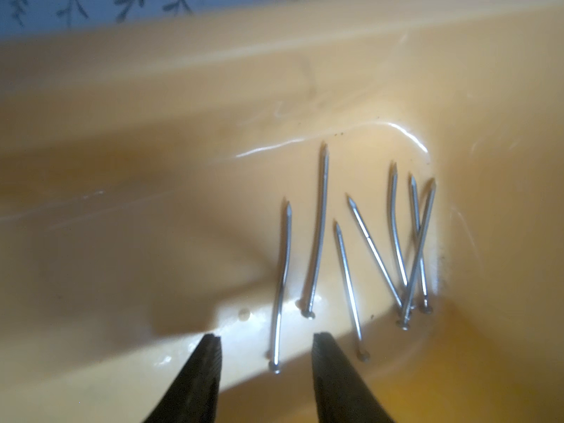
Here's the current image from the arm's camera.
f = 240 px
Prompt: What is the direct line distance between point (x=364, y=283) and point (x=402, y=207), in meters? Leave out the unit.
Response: 0.040

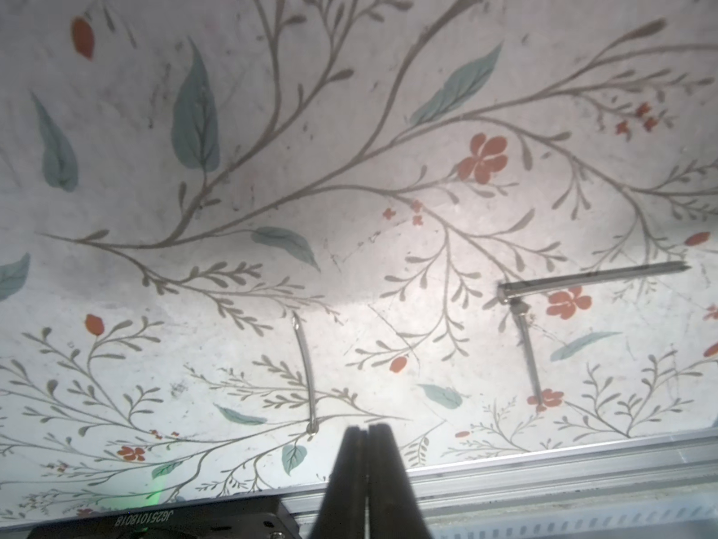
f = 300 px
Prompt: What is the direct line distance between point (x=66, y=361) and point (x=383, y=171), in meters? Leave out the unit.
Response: 0.161

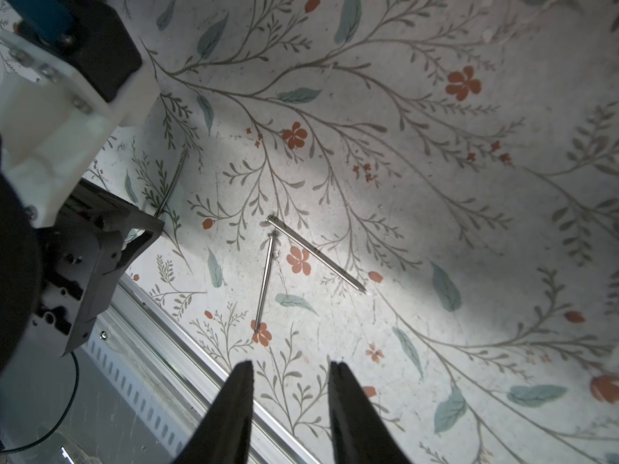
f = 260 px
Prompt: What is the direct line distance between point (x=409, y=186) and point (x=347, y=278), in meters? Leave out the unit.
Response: 0.061

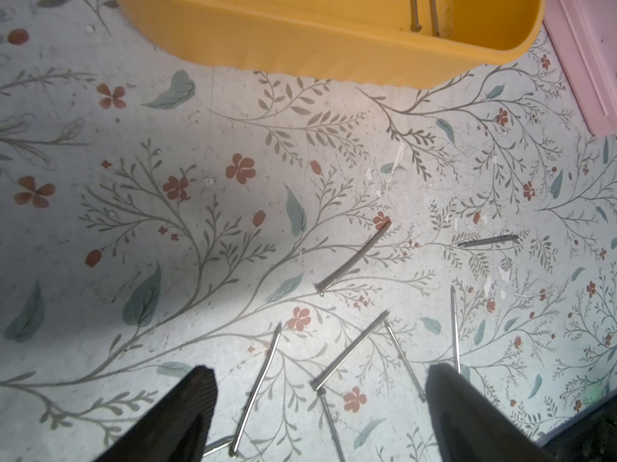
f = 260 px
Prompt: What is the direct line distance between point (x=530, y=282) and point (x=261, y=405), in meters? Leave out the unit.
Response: 0.274

